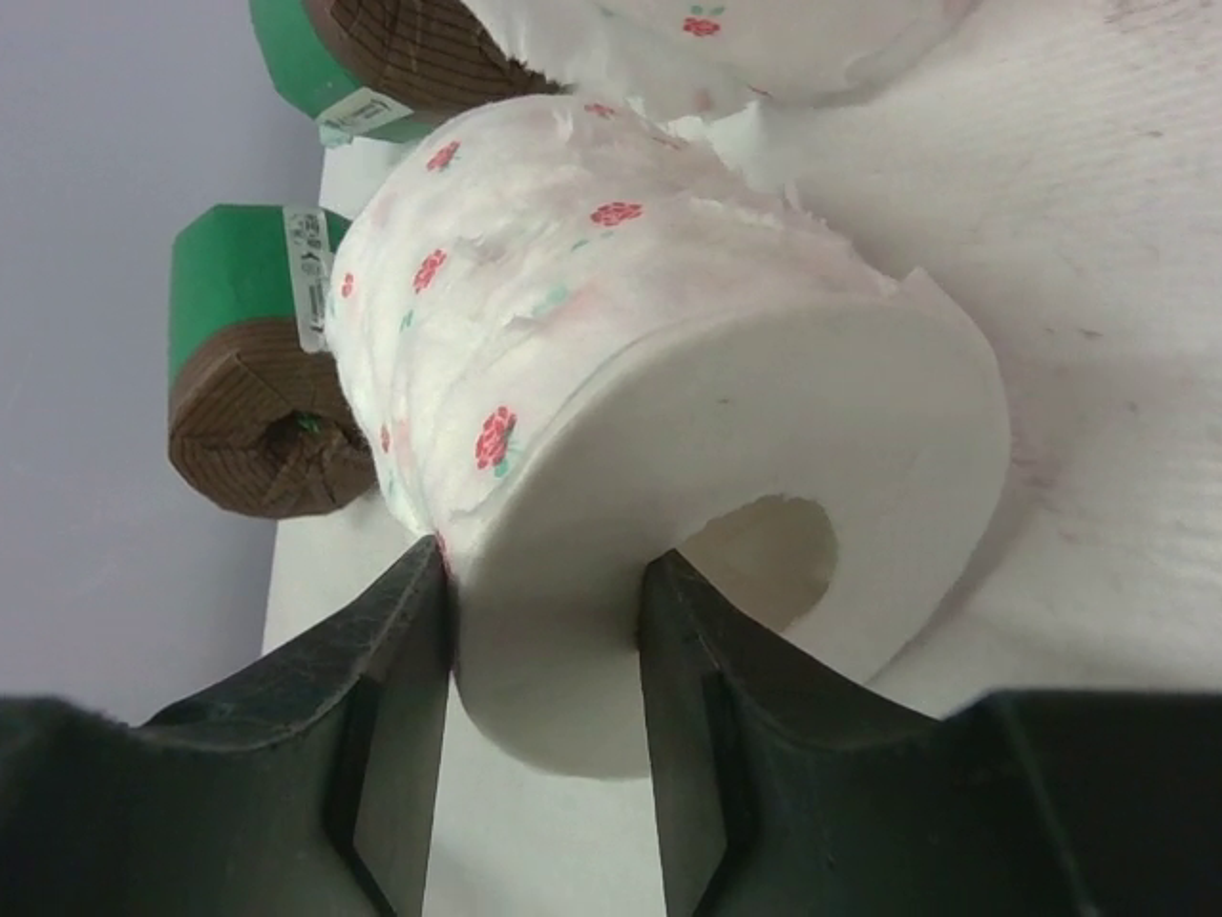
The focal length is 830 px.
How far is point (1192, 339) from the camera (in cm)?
14.9
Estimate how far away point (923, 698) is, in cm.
18.4
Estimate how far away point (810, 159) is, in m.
0.22
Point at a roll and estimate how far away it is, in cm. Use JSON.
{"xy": [268, 444], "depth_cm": 38.2}
